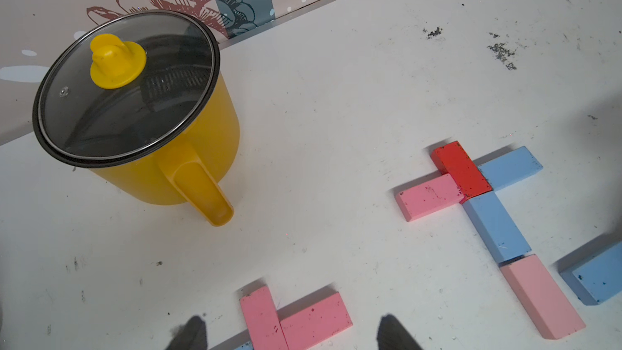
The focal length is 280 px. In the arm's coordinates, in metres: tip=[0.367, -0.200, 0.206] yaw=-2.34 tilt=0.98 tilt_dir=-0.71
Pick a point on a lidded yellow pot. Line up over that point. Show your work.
Lidded yellow pot: pixel (159, 149)
Where the gripper would land: (308, 332)
Offset right in the image ≈ -0.108 m
Offset up in the image ≈ 0.118 m
Image right, in the arm's axes = (cos(yaw), sin(yaw)) = (cos(-2.34), sin(-2.34)) = (-0.696, -0.718)
Image up, in the arm's axes = (-sin(yaw), cos(yaw)) = (0.718, -0.696)
Move = offset right × image right + offset up × image up = -0.108 × (-0.696, -0.718) + 0.118 × (0.718, -0.696) = (0.160, -0.005) m
Goal = tip + move = (0.367, -0.200) + (0.160, -0.005) = (0.527, -0.205) m
Distance to move = √(0.160² + (-0.005)²) = 0.160 m
Lined up to begin with (within 0.02 m)? 0.160 ≥ 0.02, so no
